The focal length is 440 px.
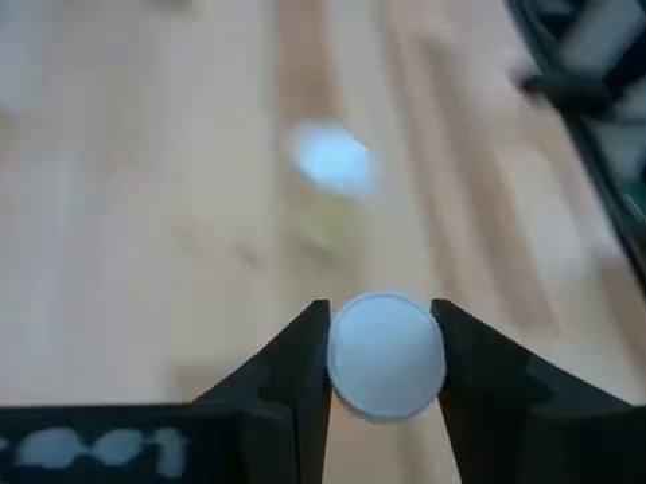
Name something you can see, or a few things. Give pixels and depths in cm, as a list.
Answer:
- pill bottle [382, 356]: 8.8 cm

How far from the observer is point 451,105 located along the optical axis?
27.4 cm

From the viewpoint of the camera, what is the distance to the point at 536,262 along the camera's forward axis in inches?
8.77

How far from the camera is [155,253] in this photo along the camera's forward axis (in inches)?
8.15

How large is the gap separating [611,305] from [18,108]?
1.084ft

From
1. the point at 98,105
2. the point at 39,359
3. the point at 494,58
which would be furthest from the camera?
the point at 494,58

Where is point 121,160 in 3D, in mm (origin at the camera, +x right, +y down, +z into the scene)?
(-104, -42, 231)

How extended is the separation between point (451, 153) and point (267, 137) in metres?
0.108

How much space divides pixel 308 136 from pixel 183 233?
90 mm

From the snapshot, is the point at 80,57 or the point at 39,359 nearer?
the point at 39,359

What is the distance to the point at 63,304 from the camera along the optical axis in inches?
7.53

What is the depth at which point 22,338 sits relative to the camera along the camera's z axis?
0.183 m

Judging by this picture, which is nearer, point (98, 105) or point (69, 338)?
point (69, 338)

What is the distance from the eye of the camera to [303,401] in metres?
0.071

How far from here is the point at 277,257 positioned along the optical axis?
0.211 meters

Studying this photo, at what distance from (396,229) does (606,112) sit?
0.583ft

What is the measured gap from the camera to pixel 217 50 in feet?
0.917

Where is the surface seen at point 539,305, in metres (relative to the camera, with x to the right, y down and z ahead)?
(0.108, 0.032, 0.211)
